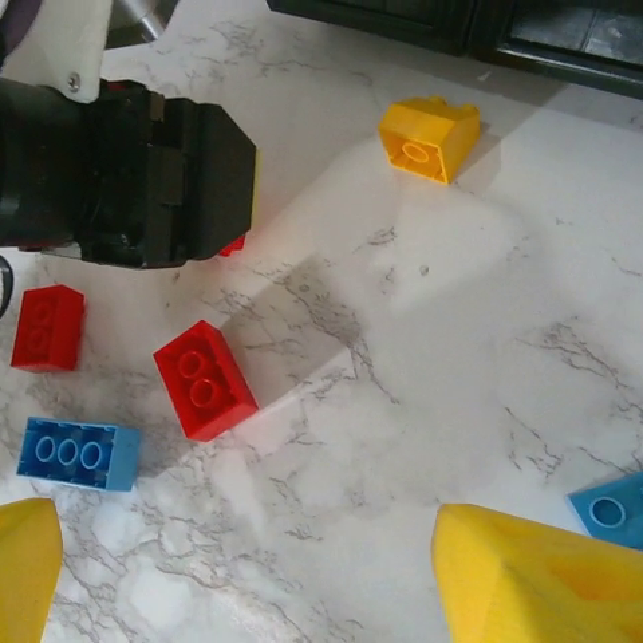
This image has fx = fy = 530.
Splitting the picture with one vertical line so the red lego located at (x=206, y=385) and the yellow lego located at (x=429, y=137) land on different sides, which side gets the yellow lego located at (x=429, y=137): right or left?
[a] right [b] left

a

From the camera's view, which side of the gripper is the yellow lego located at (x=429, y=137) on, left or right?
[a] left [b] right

b

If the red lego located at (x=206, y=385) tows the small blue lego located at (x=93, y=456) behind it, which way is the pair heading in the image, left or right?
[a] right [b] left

a

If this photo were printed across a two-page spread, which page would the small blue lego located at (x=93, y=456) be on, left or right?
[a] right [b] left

b

